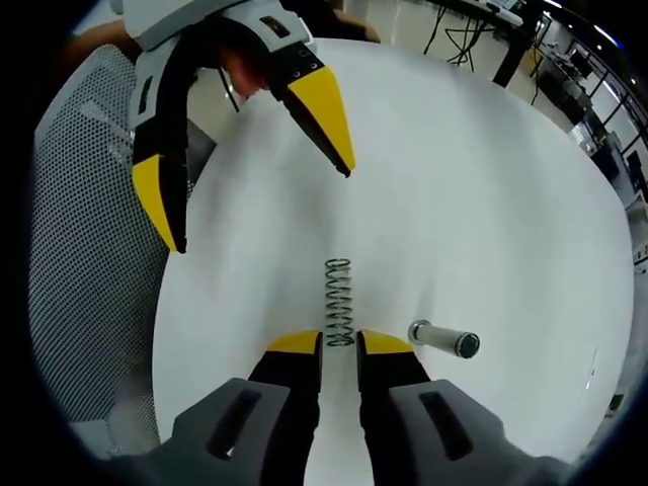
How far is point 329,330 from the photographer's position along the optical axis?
122mm

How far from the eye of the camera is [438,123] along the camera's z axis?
0.177m

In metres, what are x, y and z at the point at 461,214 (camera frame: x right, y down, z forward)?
(0.101, -0.021, 0.145)

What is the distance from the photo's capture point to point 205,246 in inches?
5.53

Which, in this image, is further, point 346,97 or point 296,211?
point 346,97

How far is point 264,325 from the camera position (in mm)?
124

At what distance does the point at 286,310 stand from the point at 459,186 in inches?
6.42

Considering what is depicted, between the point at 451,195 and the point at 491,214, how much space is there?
0.043 m

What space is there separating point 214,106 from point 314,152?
163 millimetres

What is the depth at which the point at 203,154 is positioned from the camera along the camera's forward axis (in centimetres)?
16.6

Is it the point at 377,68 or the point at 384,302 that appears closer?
the point at 384,302

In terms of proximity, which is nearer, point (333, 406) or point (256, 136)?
point (333, 406)

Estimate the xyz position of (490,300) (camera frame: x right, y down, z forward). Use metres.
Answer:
(0.119, 0.044, 0.125)

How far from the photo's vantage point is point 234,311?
0.414 feet

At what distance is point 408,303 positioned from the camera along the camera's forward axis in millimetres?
127

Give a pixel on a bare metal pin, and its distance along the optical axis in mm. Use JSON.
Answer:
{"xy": [442, 339], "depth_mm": 81}

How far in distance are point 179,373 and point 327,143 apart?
0.606ft

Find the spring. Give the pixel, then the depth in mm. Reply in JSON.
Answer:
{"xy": [339, 294], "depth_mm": 129}

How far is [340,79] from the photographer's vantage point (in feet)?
0.654
